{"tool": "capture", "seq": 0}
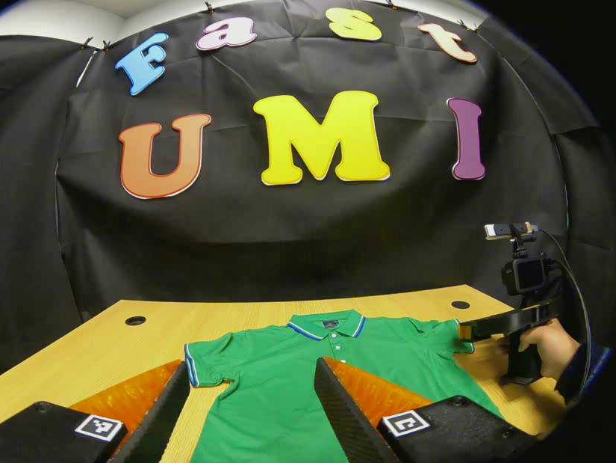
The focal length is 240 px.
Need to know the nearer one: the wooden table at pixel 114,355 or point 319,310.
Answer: wooden table at pixel 114,355
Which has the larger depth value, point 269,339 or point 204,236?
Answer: point 204,236
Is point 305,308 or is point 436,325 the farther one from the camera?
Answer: point 305,308
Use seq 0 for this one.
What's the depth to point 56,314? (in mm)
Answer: 442
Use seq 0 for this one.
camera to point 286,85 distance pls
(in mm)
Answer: 595
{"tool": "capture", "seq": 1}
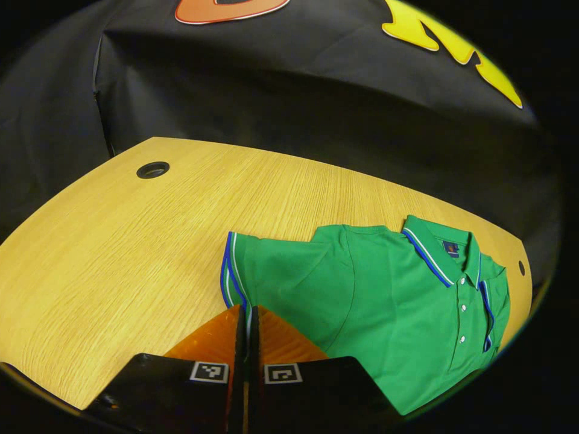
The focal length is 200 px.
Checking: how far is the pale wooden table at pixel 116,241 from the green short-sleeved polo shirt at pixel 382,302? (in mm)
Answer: 295
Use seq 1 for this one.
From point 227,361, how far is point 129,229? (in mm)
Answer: 206
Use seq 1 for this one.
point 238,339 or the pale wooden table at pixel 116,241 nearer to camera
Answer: point 238,339
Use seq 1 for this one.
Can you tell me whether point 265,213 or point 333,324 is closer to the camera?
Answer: point 333,324
